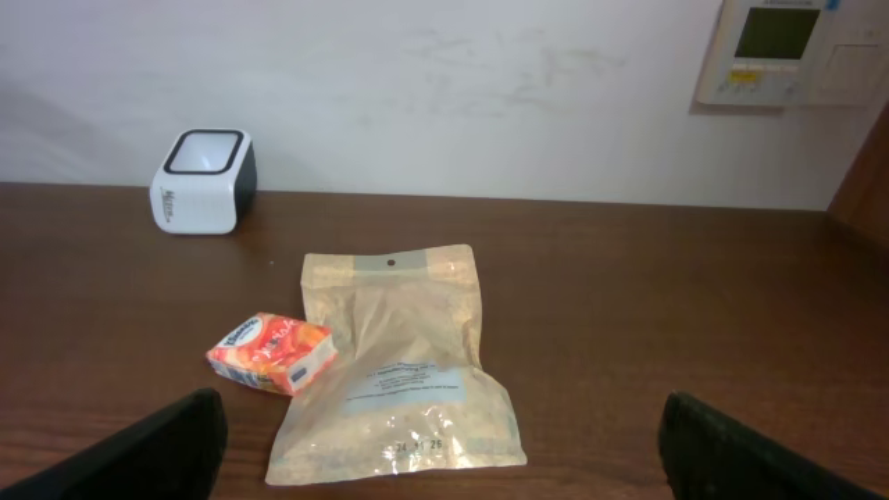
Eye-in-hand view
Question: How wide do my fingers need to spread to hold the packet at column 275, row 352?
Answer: 5 centimeters.

